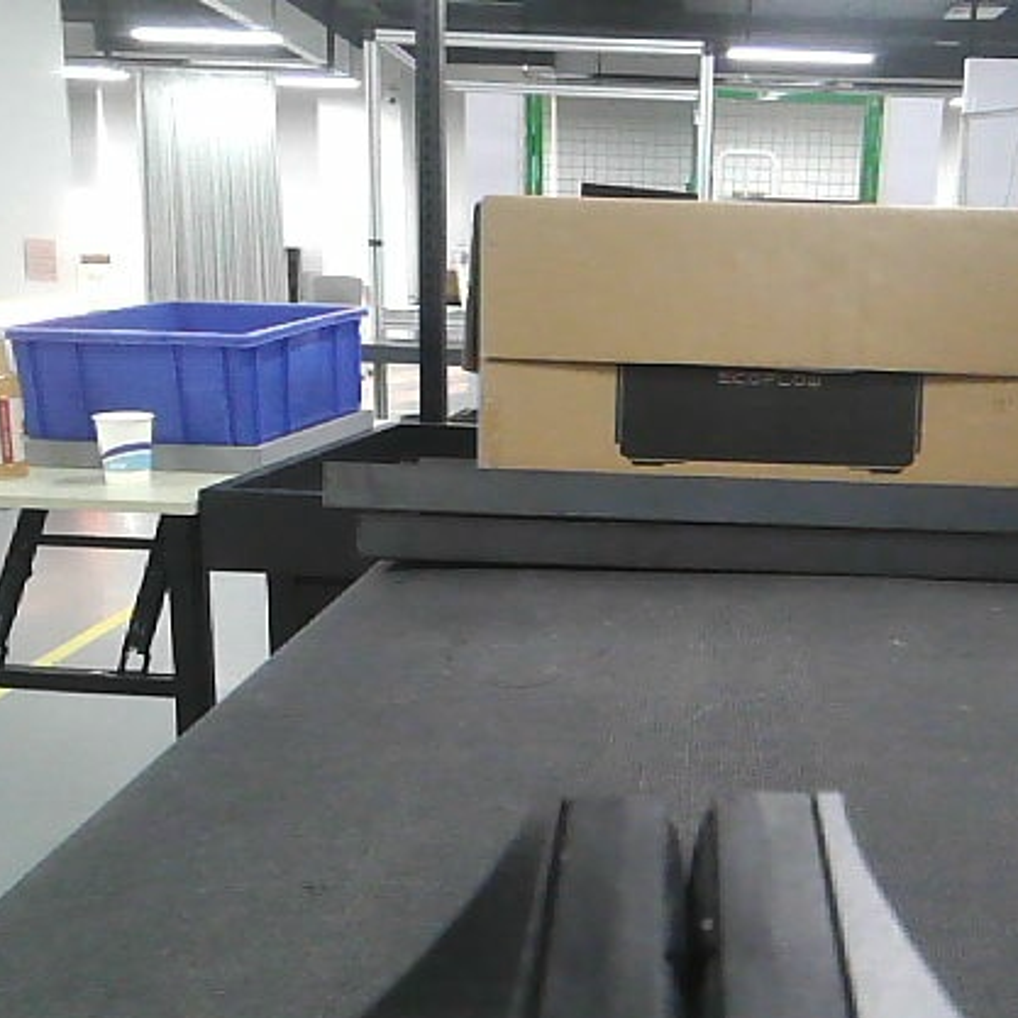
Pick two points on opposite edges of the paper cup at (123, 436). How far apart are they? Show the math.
Actual span ≈ 8.0 cm
Edges: (123, 411), (123, 479)
Apparent span = 479 - 411 = 68 px
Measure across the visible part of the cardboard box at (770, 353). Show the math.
Actual span ≈ 20.9 cm
Edges: (767, 475), (775, 206)
Apparent span = √((775 - 767)² + (475 - 206)²) = 269 px
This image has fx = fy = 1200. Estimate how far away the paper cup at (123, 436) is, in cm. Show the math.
Distance from the camera = focal length × actual span / apparent span = 1200 × 8.0 / 68 = 141.2 cm
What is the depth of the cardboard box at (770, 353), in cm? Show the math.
Distance from the camera = focal length × actual span / apparent span = 1200 × 20.9 / 269 = 93.2 cm
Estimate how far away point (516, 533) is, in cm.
94.3
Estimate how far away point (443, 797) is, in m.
0.554
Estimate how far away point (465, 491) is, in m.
0.931
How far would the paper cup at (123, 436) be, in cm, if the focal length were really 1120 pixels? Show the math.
Distance from the camera = focal length × actual span / apparent span = 1120 × 8.0 / 68 = 131.8 cm
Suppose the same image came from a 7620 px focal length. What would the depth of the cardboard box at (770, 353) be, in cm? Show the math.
Distance from the camera = focal length × actual span / apparent span = 7620 × 20.9 / 269 = 592.0 cm
